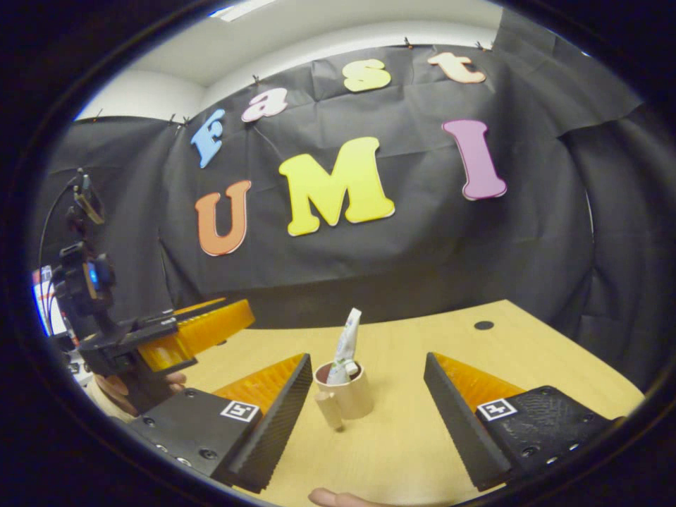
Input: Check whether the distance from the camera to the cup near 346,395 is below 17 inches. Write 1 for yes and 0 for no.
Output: 1
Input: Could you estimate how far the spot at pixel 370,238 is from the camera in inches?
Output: Approximately 25.8 inches.
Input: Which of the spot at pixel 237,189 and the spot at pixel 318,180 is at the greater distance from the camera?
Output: The spot at pixel 237,189 is deeper.
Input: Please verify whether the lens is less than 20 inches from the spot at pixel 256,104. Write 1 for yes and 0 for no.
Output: 0
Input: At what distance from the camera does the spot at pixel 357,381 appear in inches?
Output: Somewhere near 10.2 inches.
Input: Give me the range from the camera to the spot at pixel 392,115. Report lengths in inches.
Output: Roughly 25.3 inches.
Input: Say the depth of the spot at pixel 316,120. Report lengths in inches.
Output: It's 28.3 inches away.
